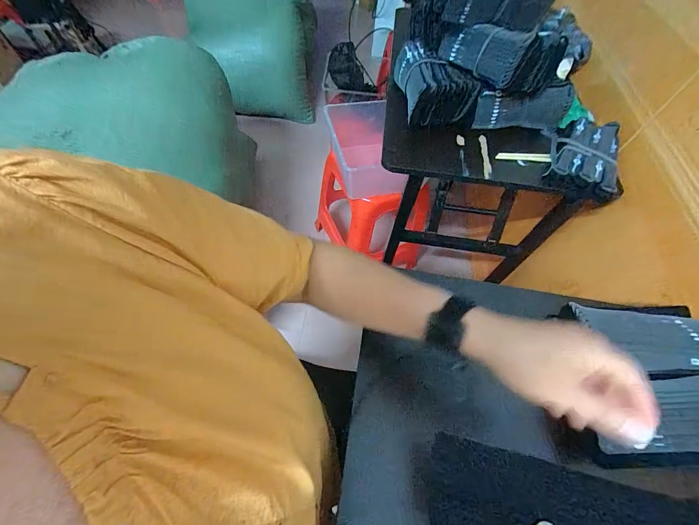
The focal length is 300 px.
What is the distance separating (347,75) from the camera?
3.963ft

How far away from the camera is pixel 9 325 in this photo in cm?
13.7

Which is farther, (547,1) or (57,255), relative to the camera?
(547,1)

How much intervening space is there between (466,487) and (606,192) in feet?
1.84

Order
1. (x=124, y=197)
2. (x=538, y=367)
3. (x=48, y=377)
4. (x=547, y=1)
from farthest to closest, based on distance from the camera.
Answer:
(x=547, y=1)
(x=538, y=367)
(x=124, y=197)
(x=48, y=377)

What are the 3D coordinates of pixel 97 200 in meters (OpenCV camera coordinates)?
(-0.146, -0.036, 0.176)

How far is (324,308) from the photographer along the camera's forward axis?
401mm

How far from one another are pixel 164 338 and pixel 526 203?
1064 mm

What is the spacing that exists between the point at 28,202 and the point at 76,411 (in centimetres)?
11.0

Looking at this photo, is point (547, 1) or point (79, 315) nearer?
point (79, 315)

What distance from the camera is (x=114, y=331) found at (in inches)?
6.55

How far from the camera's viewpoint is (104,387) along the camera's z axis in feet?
0.49

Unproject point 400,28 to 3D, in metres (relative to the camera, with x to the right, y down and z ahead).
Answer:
(0.129, -0.586, 0.760)

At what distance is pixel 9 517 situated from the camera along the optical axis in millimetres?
121

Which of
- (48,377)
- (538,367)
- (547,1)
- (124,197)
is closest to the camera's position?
(48,377)

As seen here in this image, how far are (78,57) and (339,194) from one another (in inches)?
35.08

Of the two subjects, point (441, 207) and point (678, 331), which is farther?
point (441, 207)

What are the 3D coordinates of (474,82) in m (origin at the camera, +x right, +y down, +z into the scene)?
(0.251, -0.360, 0.609)

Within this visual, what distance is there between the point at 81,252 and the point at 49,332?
4.6cm

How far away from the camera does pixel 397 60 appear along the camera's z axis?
711mm

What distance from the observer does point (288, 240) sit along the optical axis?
0.33 m

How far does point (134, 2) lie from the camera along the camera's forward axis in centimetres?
200.1

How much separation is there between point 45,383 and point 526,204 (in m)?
1.12
